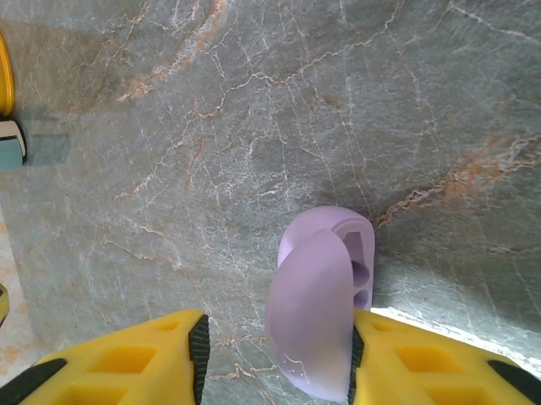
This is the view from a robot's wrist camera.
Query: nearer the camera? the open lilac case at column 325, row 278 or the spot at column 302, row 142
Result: The open lilac case at column 325, row 278
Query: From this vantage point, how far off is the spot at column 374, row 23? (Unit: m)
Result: 0.096 meters
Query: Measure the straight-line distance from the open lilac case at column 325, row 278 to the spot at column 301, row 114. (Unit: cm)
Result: 6.5 centimeters
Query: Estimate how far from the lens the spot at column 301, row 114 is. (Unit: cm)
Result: 11.9 centimeters
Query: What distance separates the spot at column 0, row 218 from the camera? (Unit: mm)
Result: 509 millimeters
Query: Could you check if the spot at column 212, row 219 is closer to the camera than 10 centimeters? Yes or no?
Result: No
